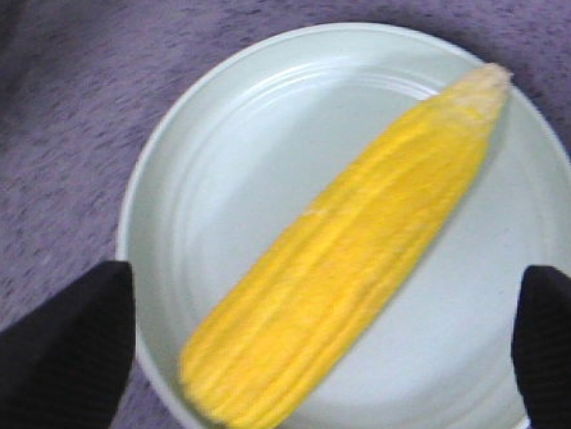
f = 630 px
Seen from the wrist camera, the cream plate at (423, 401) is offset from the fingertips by 36mm right.
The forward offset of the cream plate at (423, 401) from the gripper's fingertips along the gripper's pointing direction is 93mm.
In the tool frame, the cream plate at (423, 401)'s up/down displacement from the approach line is 108mm down.
